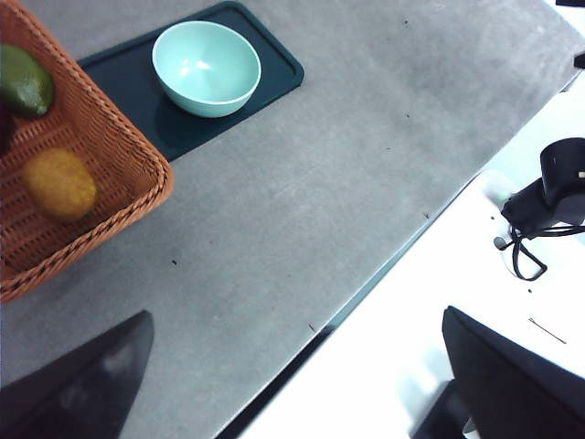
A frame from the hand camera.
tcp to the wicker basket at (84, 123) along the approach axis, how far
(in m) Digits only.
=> 0.336
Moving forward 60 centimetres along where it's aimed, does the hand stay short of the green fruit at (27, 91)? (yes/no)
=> no
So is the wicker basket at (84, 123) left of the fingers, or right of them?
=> left
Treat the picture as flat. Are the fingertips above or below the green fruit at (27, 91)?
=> below
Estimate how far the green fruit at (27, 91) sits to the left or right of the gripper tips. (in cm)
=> 26.3 to the left
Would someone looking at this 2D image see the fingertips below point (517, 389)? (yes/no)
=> no
